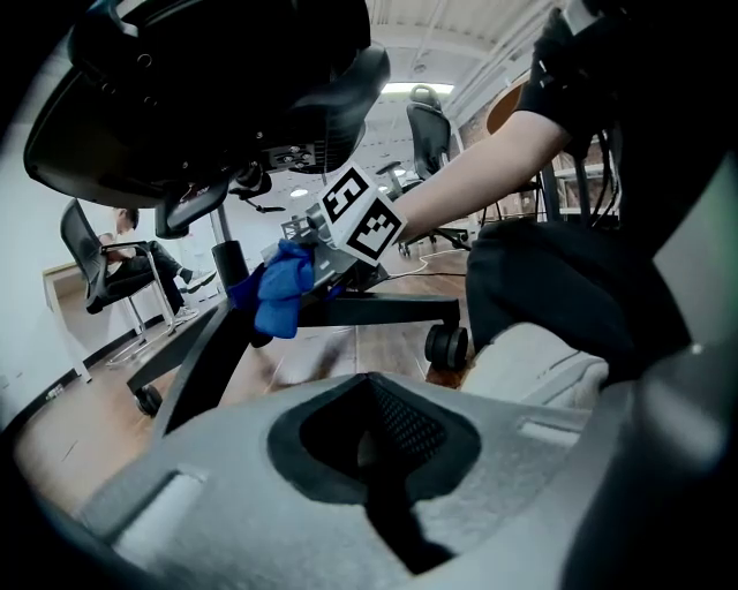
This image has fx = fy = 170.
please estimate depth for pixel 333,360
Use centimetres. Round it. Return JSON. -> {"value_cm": 30}
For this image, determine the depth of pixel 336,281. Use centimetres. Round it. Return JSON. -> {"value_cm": 21}
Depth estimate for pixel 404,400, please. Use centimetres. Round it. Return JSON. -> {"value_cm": 7}
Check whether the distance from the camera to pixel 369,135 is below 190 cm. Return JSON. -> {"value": false}
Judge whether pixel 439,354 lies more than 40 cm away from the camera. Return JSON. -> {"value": false}
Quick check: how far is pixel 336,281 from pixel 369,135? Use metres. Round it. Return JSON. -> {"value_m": 4.33}
